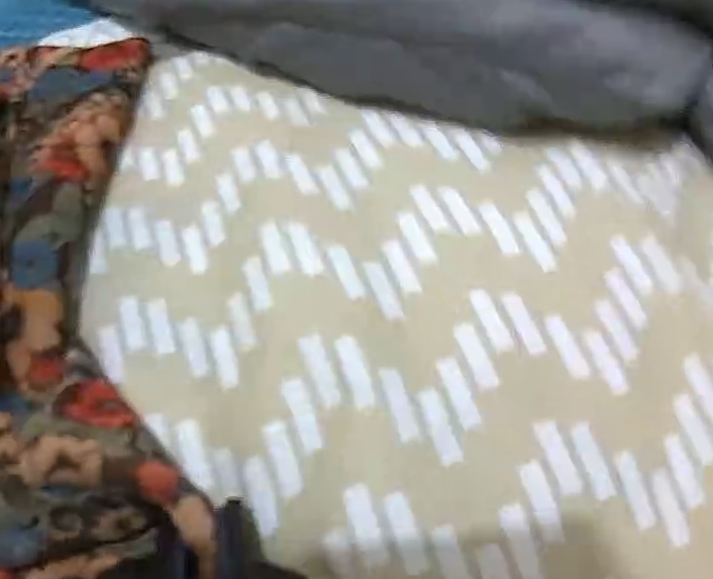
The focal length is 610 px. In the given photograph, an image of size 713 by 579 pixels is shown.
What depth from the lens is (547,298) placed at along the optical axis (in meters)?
0.139

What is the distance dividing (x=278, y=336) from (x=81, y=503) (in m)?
0.057

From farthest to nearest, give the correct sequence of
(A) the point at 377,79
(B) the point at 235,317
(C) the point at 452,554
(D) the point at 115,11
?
(D) the point at 115,11
(A) the point at 377,79
(B) the point at 235,317
(C) the point at 452,554

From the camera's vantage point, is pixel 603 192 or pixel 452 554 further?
pixel 603 192

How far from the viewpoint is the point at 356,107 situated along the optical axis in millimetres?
182

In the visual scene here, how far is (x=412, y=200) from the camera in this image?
158 millimetres

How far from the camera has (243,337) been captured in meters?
0.137

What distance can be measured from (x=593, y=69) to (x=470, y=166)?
46 mm

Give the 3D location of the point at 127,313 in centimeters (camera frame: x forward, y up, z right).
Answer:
(14.4, -0.5, -5.6)

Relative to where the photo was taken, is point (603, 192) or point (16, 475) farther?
point (603, 192)

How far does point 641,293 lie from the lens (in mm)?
138

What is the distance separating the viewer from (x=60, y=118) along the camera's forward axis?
0.572 ft

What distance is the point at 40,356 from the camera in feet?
0.429

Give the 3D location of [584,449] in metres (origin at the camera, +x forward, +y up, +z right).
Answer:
(0.117, -0.030, 0.048)

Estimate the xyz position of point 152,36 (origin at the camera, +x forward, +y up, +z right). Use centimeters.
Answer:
(22.2, 10.5, -7.5)

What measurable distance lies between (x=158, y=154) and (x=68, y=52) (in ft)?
0.232

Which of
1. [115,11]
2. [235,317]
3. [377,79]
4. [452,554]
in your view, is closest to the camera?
[452,554]

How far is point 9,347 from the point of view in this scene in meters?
0.130

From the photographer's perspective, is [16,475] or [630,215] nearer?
[16,475]

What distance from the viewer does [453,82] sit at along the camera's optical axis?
165 mm

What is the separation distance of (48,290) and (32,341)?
15 millimetres

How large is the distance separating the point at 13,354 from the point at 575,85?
16.3 centimetres

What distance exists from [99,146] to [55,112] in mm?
25
